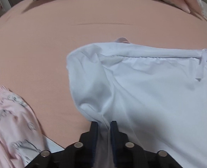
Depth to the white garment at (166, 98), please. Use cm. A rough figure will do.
13
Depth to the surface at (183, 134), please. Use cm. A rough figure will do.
10
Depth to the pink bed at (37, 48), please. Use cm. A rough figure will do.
19
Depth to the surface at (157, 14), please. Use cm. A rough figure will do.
25
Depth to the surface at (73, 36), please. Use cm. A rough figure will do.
19
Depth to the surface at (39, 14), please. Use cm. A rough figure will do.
28
